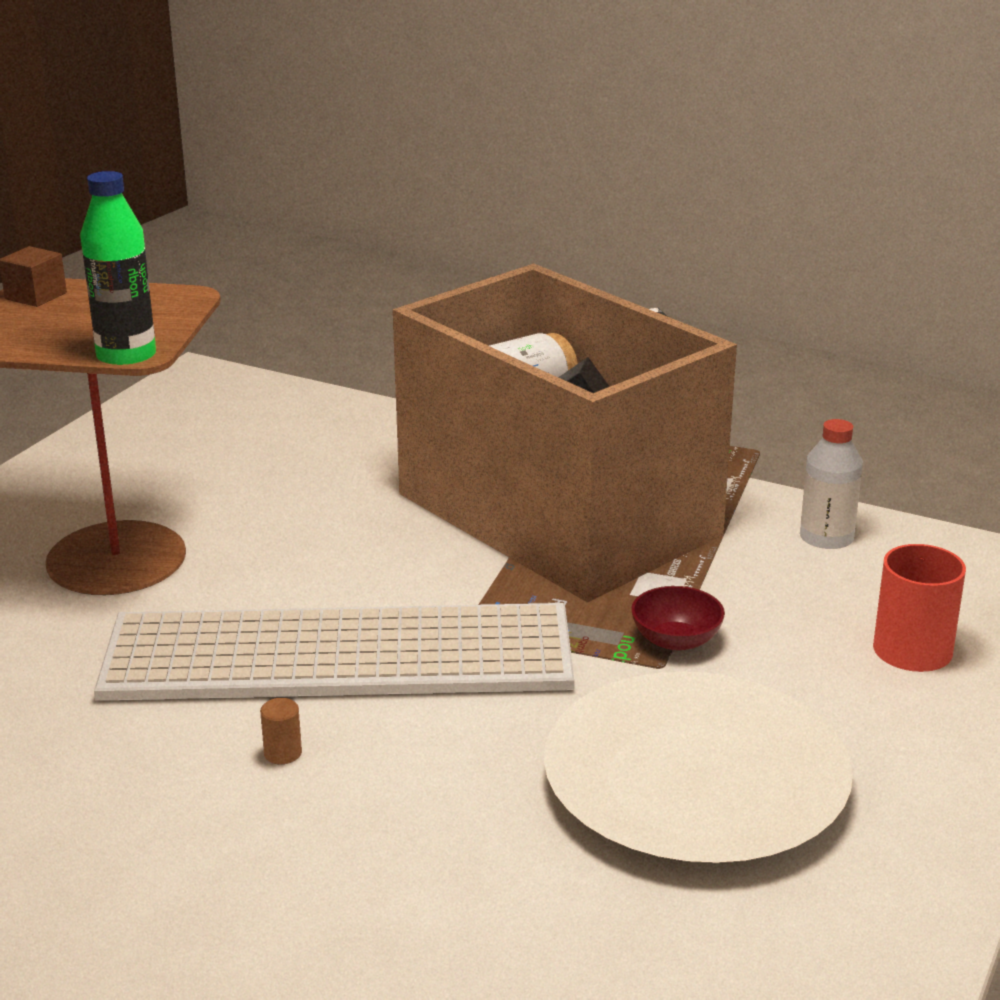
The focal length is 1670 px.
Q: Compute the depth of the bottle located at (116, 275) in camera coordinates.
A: 147 cm
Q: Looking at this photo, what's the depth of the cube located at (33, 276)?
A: 162 cm
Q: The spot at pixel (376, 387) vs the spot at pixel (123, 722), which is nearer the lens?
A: the spot at pixel (123, 722)
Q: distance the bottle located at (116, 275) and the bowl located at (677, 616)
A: 62 cm
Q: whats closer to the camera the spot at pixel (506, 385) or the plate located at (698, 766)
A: the plate located at (698, 766)
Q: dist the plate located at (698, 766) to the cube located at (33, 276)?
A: 79 cm
